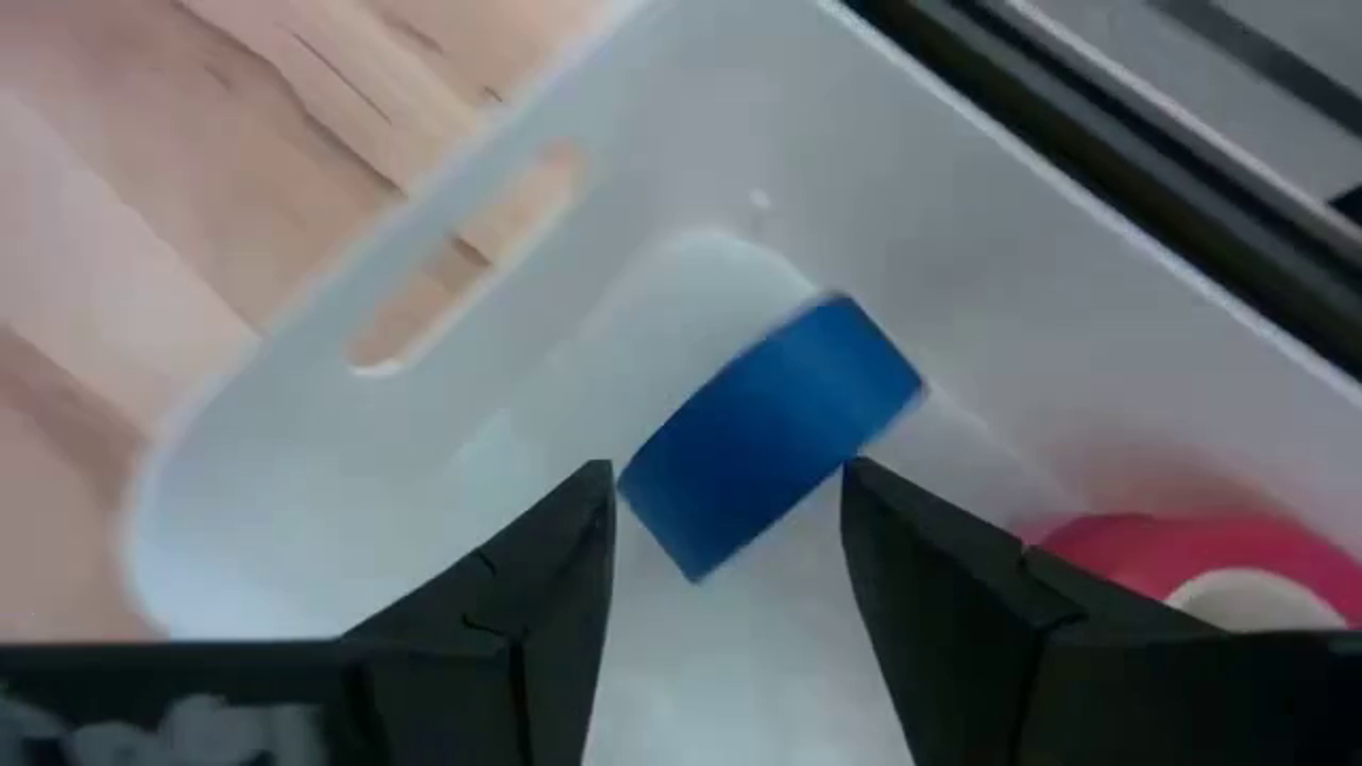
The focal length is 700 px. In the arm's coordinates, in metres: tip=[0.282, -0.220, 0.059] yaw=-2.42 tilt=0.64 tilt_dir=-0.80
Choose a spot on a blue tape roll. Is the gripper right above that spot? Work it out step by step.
Blue tape roll: at (771, 439)
Spot straight below the gripper: (746, 500)
Error right in the picture ≈ 0.004 m
Error up in the picture ≈ 0.009 m
Picture right, in the arm's axes = (cos(yaw), sin(yaw)) = (cos(-2.42), sin(-2.42)) = (-0.751, -0.661)
Picture up, in the arm's axes = (-sin(yaw), cos(yaw)) = (0.661, -0.751)
Move = error right * picture right + error up * picture up = 0.004 * (-0.751, -0.661) + 0.009 * (0.661, -0.751) = (0.003, -0.009) m
Target = tip + move = (0.282, -0.220) + (0.003, -0.009) = (0.285, -0.229) m
Distance to move = sqrt(0.003^2 + (-0.009)^2) = 0.009 m
Lined up (within 0.02 m)? 0.009 < 0.02, so yes
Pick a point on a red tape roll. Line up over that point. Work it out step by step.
Red tape roll: at (1160, 564)
Spot straight below the gripper: (746, 500)
Error right in the picture ≈ 0.076 m
Error up in the picture ≈ -0.010 m
Picture right, in the arm's axes = (cos(yaw), sin(yaw)) = (cos(-2.42), sin(-2.42)) = (-0.751, -0.661)
Picture up, in the arm's axes = (-sin(yaw), cos(yaw)) = (0.661, -0.751)
Move = error right * picture right + error up * picture up = 0.076 * (-0.751, -0.661) + (-0.010) * (0.661, -0.751) = (-0.064, -0.043) m
Target = tip + move = (0.282, -0.220) + (-0.064, -0.043) = (0.218, -0.263) m
Distance to move = sqrt((-0.064)^2 + (-0.043)^2) = 0.077 m
Lined up already (within 0.02 m)? 0.077 >= 0.02, so no
